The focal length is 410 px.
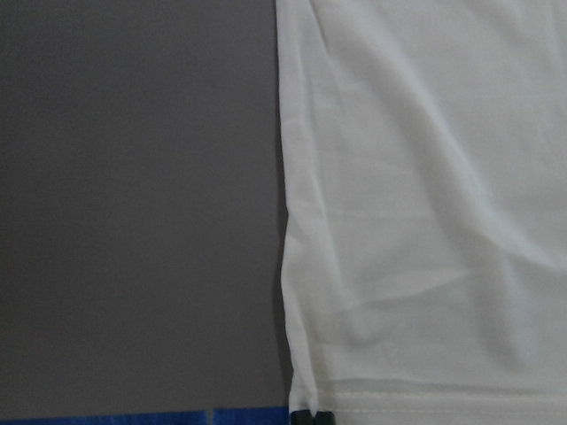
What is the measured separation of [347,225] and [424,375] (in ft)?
0.220

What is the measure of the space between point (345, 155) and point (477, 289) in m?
0.074

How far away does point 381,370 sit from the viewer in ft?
0.529

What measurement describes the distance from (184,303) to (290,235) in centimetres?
4.8

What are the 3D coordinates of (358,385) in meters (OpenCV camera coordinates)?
(0.029, 0.067, 0.161)

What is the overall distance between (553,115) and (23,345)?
22.6cm

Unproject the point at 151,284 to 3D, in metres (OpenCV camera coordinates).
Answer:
(-0.050, 0.027, 0.157)

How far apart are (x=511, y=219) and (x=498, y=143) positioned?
3.1 centimetres

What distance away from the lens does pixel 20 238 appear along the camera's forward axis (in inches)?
6.08

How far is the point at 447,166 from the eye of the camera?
162 mm

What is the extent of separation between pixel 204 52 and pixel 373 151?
0.247 feet

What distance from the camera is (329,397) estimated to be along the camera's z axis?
0.160m

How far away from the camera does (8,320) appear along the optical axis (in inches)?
6.09

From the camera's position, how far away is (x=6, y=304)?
154mm

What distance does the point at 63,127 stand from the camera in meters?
0.155

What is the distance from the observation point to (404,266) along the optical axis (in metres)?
0.162

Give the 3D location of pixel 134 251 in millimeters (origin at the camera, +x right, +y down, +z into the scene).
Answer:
(-57, 14, 157)

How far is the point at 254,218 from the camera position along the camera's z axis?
6.26 inches
